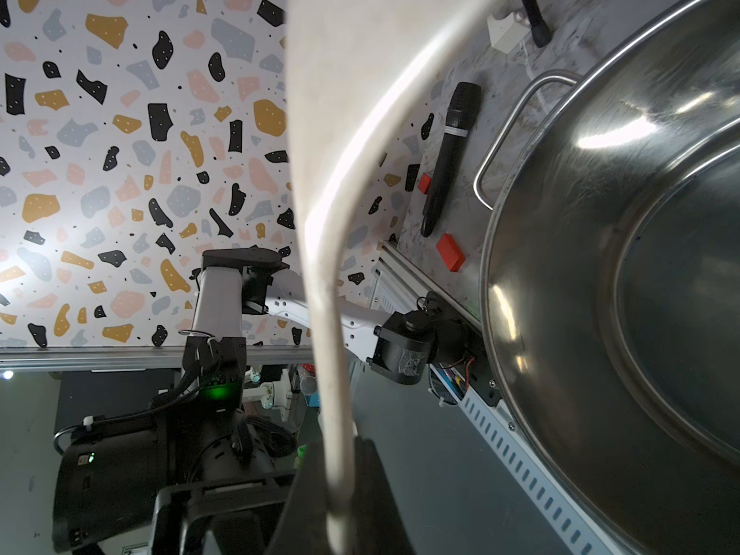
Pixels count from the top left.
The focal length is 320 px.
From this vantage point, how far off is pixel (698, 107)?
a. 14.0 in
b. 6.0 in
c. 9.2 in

c

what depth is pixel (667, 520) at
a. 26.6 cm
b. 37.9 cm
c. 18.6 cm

c

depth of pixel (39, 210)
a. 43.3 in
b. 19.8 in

b

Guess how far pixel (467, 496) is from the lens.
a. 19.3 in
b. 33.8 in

a

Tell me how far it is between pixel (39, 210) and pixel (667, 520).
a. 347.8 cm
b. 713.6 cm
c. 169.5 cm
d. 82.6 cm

d

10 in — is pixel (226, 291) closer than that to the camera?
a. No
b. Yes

a

